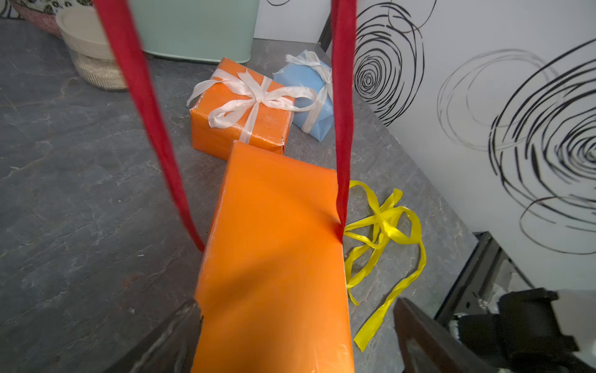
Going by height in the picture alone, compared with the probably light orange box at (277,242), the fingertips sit lower.
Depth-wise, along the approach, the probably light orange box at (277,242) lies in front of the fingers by 71 mm.
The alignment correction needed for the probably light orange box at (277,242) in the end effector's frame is 15 mm to the left and 25 mm down.
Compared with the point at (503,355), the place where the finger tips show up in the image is higher.
